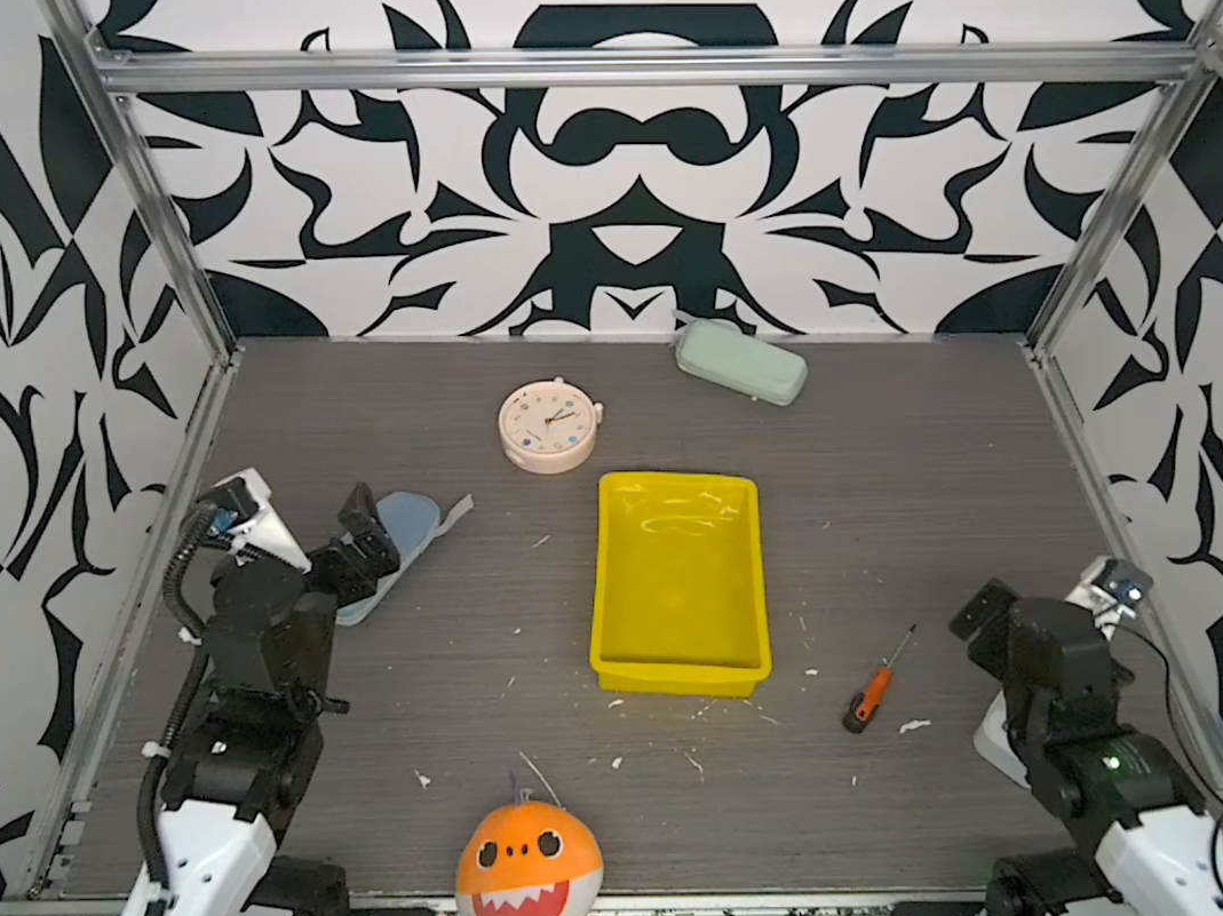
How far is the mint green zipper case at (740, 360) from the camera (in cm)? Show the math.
True size ≈ 19.3 cm
Opposite edges: (676, 332), (804, 387)
Apparent size = √((804 − 676)² + (387 − 332)²) = 139 px
Focal length ≈ 870 px
Depth = focal length × true size / apparent size = 870 × 19.3 / 139 = 120.8 cm
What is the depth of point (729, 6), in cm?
91.9
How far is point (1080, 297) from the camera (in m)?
1.19
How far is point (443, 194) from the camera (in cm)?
110.0
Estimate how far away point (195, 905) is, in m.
0.49
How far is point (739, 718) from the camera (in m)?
0.90
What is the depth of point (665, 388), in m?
1.18
